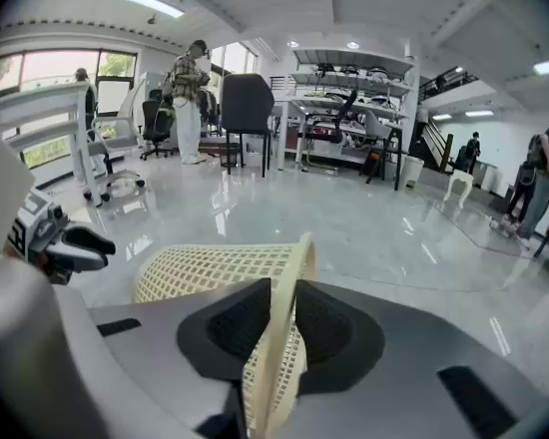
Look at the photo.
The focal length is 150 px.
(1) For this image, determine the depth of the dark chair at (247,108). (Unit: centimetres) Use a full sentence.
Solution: From the lens, the dark chair at (247,108) is about 97.6 centimetres away.
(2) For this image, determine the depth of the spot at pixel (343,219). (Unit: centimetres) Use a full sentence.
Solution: From the lens, the spot at pixel (343,219) is about 73.7 centimetres away.
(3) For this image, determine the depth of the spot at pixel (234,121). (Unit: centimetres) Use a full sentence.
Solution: From the lens, the spot at pixel (234,121) is about 105.3 centimetres away.
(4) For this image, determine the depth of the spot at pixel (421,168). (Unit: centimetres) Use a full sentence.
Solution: From the lens, the spot at pixel (421,168) is about 140.7 centimetres away.
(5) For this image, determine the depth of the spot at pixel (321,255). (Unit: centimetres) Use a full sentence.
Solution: From the lens, the spot at pixel (321,255) is about 50.5 centimetres away.
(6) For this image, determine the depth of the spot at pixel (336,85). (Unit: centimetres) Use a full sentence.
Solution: From the lens, the spot at pixel (336,85) is about 188.3 centimetres away.
